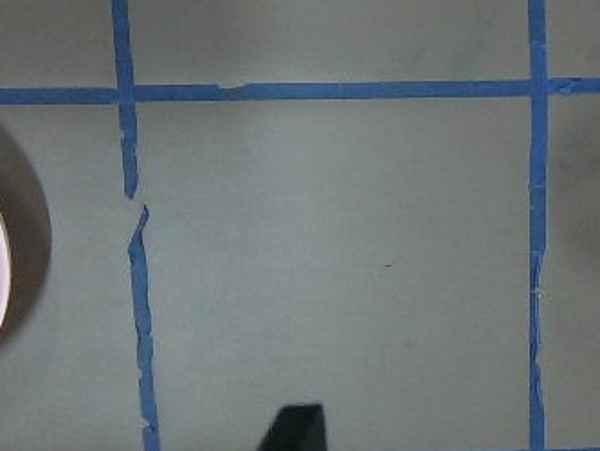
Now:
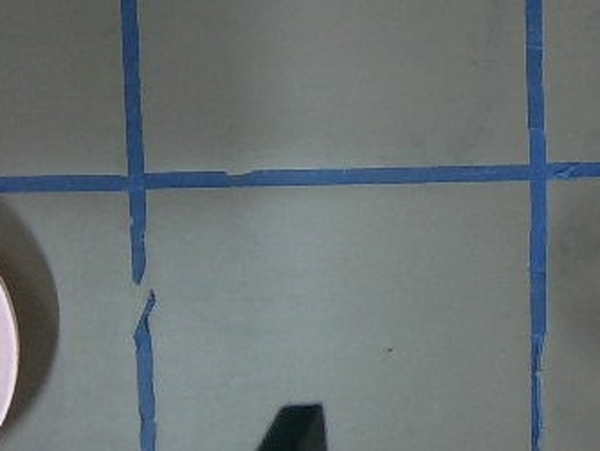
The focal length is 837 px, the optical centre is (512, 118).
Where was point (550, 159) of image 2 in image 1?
[551, 74]
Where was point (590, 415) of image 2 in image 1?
[588, 331]
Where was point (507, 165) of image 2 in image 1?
[507, 80]
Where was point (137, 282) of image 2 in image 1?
[130, 197]
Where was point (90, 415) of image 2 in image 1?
[86, 330]
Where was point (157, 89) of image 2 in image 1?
out of view
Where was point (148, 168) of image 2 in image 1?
[138, 81]
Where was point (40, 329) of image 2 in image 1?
[32, 244]
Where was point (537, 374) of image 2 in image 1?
[536, 290]
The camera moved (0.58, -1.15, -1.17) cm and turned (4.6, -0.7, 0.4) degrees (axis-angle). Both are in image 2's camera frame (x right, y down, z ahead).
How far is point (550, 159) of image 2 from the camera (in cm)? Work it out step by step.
Match in image 1: (551, 74)
Lens distortion: small
Corrected for the turn = (551, 74) rotated by (-4.6, 0.7, -0.4) degrees = (561, 141)
Shift in y = 141 − 159 = -18 px
Pixels from centre = 141 − 118 = 23 px
Depth = (focal length × move down − pixels from centre × move ahead) ÷ shift = (837 × (-1.15) − 23 × (-1.17)) ÷ (-18) = (-962.55 − (-26.91)) ÷ (-18) = -935.64 ÷ (-18) = 52.0 cm
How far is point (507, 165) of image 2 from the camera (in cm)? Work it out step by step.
Match in image 1: (507, 80)
Lens distortion: small
Corrected for the turn = (507, 80) rotated by (-4.6, 0.7, -0.4) degrees = (517, 147)
Shift in y = 147 − 165 = -18 px
Pixels from centre = 147 − 118 = 29 px
Depth = (focal length × move down − pixels from centre × move ahead) ÷ shift = (837 × (-1.15) − 29 × (-1.17)) ÷ (-18) = (-962.55 − (-33.93)) ÷ (-18) = -928.62 ÷ (-18) = 51.6 cm
